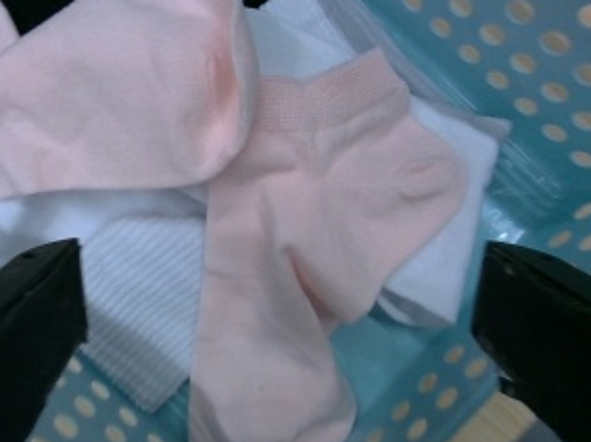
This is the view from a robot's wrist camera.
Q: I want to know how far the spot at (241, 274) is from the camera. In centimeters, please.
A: It's about 17.5 centimeters away.
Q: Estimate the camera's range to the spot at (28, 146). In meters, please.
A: About 0.155 meters.
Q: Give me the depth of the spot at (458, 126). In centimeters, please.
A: 18.7 centimeters or so.
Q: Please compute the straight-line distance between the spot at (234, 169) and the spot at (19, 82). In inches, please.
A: ~3.1 inches
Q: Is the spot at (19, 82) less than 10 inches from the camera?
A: Yes
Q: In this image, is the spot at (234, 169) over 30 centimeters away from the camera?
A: No
